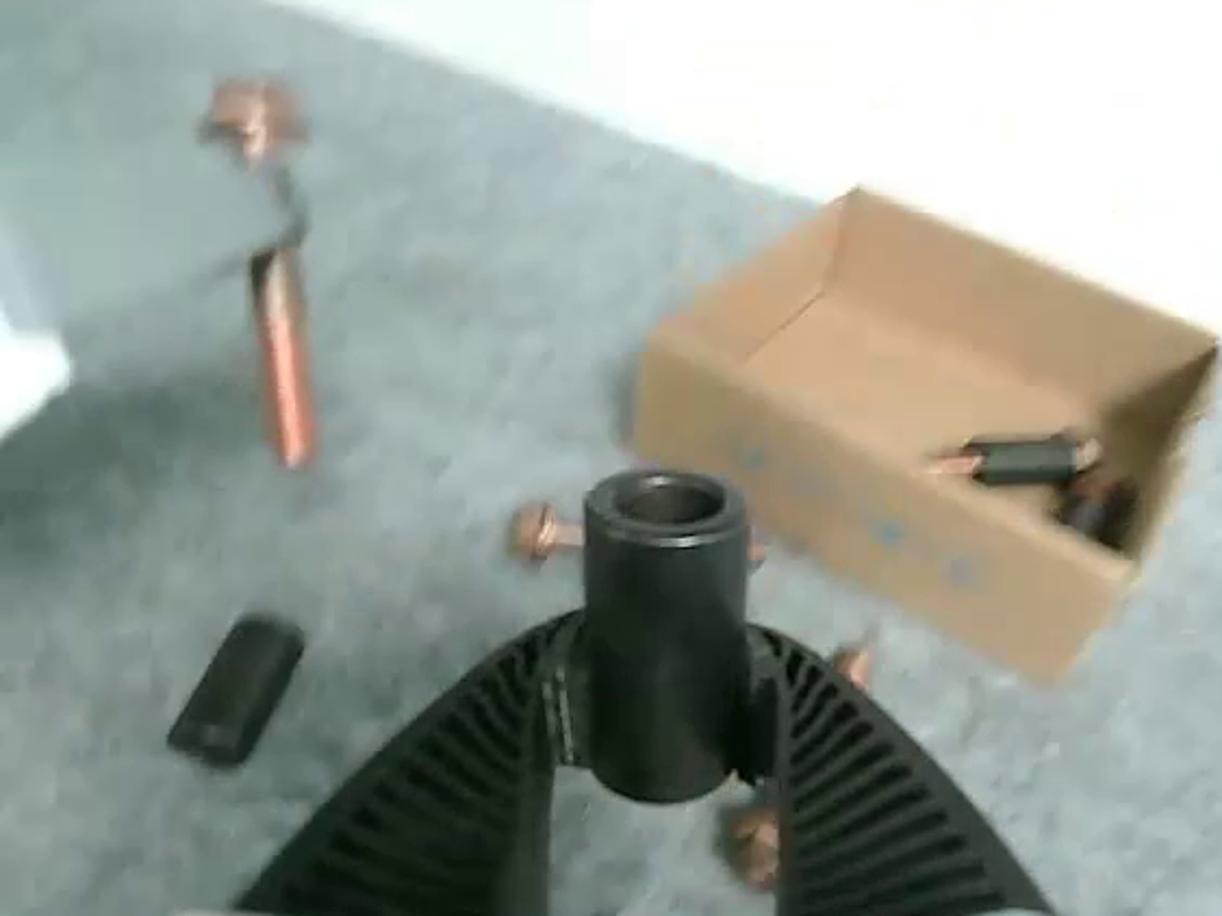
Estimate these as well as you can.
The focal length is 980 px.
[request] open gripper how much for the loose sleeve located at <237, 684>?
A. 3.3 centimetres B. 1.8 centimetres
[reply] B
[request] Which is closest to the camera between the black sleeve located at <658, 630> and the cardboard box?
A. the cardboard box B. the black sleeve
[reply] B
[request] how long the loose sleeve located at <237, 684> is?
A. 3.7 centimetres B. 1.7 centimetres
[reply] A
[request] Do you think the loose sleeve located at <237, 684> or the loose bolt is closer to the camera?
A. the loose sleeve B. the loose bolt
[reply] A
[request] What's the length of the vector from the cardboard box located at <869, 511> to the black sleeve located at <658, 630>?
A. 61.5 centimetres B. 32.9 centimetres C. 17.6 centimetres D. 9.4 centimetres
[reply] C
